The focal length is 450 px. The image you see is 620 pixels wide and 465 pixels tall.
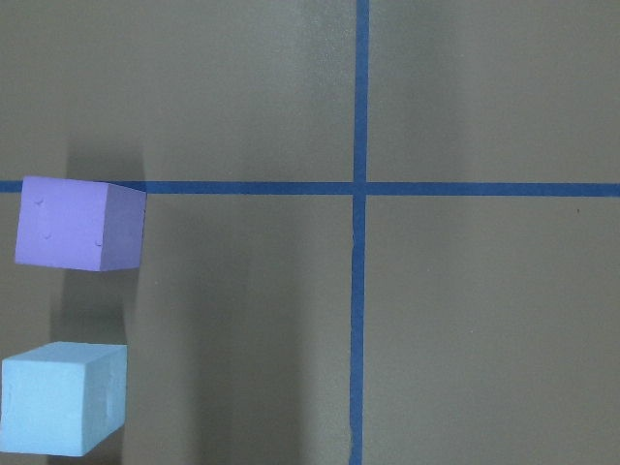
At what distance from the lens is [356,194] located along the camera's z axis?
1.146 ft

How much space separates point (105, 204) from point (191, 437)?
19.2 centimetres

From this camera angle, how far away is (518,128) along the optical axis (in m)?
0.343

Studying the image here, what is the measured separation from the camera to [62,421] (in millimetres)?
297

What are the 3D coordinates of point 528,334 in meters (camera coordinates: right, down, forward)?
(0.165, 0.078, 0.337)

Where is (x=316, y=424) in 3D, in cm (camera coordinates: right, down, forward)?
(0.5, 14.9, 34.4)

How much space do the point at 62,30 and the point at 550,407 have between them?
49.0 centimetres

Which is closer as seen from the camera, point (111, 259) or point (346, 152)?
point (111, 259)

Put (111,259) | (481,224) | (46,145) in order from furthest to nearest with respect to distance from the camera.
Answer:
(46,145) → (481,224) → (111,259)

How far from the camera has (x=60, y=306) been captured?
362 mm

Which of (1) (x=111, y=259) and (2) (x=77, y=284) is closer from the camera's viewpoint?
(1) (x=111, y=259)

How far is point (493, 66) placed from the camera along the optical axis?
1.135 ft

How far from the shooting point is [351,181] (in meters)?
0.350

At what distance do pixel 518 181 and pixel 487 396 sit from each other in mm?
165

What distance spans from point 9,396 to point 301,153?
267mm

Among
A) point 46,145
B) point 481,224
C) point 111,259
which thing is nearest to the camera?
point 111,259

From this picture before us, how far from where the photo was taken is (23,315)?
1.193 ft

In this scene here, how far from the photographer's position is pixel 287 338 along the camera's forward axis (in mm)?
348

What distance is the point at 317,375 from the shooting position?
0.346 metres

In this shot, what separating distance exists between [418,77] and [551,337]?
0.732ft

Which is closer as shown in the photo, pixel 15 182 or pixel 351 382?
pixel 351 382

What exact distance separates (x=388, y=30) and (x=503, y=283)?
216mm

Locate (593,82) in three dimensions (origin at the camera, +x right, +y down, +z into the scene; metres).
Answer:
(0.217, -0.113, 0.340)
